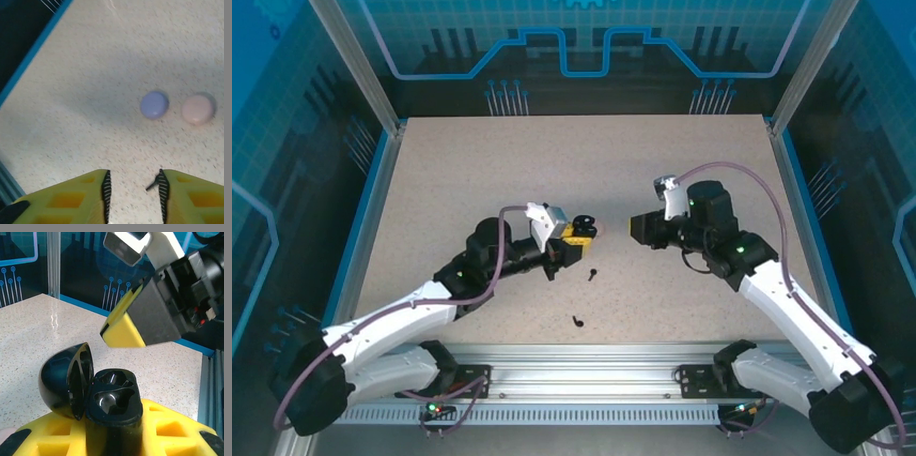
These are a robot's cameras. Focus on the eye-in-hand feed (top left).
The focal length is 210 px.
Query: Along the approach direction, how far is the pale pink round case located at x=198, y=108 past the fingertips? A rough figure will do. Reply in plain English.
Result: It's 0.21 m.
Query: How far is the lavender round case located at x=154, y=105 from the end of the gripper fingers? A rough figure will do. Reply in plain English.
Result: Around 0.26 m to the lavender round case located at x=154, y=105.
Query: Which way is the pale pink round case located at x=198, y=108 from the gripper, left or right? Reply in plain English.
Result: My answer: right.
